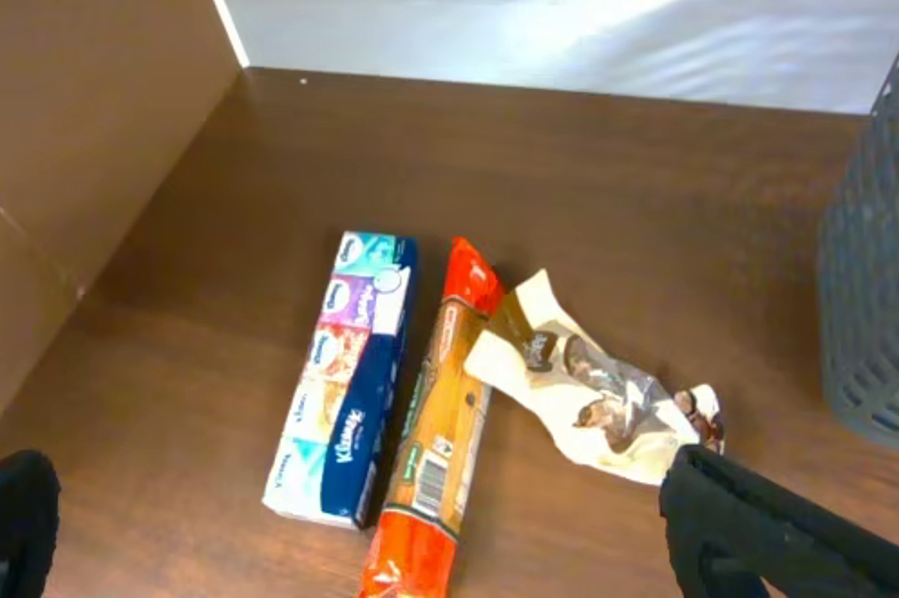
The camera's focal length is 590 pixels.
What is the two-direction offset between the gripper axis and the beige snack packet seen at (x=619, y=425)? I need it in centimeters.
18.7 to the right, then 23.7 down
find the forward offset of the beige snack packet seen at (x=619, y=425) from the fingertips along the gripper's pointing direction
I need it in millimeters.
290
